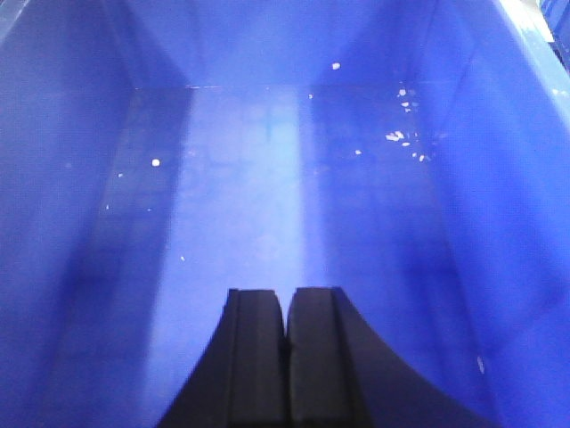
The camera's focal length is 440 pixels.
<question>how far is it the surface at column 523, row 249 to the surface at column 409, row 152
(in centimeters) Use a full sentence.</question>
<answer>In the real scene, the surface at column 523, row 249 and the surface at column 409, row 152 are separated by 19.4 cm, point to point.</answer>
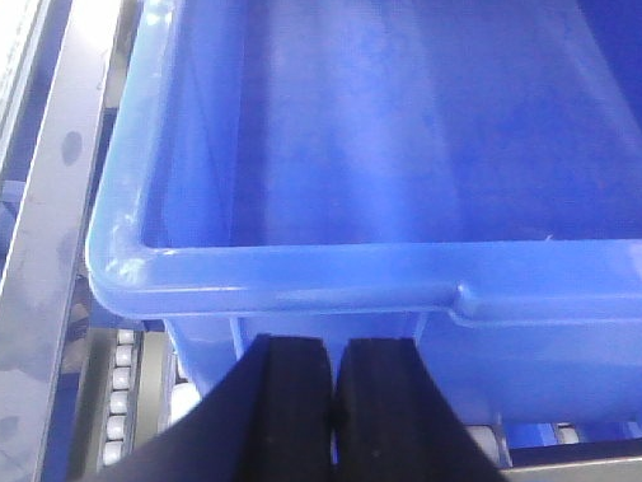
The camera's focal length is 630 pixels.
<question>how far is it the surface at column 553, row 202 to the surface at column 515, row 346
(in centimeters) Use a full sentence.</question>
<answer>In the real scene, the surface at column 553, row 202 and the surface at column 515, row 346 are separated by 22.2 cm, point to point.</answer>
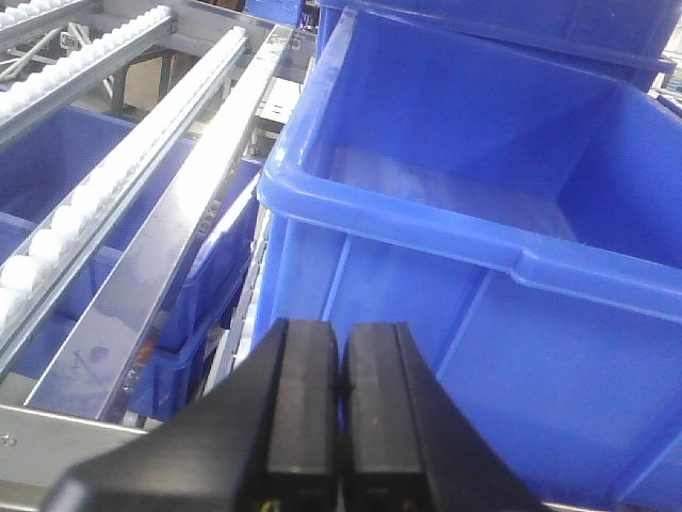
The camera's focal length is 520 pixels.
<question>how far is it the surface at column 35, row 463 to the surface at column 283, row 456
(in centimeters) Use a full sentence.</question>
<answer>In the real scene, the surface at column 35, row 463 and the surface at column 283, row 456 are separated by 27.4 cm, point to point.</answer>
